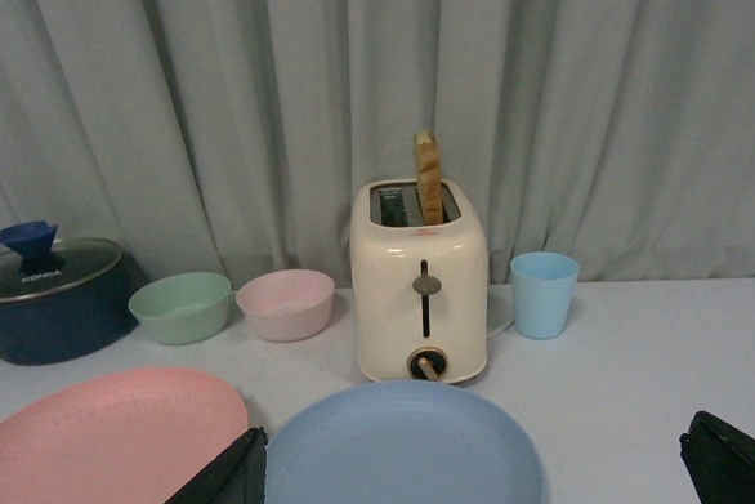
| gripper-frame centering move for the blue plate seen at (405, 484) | Left: 0.6 inches, down: 10.1 inches. |
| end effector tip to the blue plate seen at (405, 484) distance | 13.1 inches. |
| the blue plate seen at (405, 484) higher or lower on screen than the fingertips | Lower. |
